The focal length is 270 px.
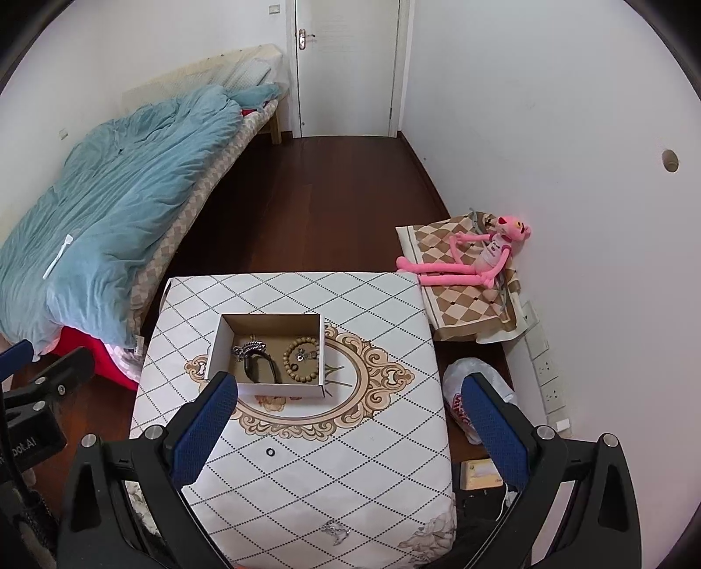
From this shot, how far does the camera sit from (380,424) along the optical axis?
0.399 metres

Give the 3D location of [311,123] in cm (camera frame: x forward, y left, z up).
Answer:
(203.4, 33.0, 155.9)

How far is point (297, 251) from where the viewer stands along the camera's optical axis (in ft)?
4.112

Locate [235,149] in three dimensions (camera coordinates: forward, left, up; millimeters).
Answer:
(1093, 550, 722)

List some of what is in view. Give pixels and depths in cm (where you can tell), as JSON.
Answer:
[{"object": "black bracelet", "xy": [262, 372]}, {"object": "small dark ring", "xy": [270, 452]}, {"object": "pink plush toy", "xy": [473, 263], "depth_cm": 88.8}, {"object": "plastic bag", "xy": [455, 377], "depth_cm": 79.9}, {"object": "silver chain", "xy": [250, 349]}, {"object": "patterned table", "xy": [373, 460], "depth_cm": 36.4}]

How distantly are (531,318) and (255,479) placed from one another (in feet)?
2.761

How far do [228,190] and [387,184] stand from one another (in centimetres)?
106.6

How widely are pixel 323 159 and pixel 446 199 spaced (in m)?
1.024

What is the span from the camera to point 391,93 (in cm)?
180.6

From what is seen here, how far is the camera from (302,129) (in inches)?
82.13

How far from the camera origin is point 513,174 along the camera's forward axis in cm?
72.8

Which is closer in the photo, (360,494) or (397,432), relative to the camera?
(360,494)

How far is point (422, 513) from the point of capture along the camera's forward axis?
306 millimetres

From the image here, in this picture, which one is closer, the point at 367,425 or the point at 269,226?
the point at 367,425

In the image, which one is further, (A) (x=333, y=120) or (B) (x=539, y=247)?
(A) (x=333, y=120)

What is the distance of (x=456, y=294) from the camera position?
841 millimetres

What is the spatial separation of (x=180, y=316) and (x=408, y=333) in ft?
1.564

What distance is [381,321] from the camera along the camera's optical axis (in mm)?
514
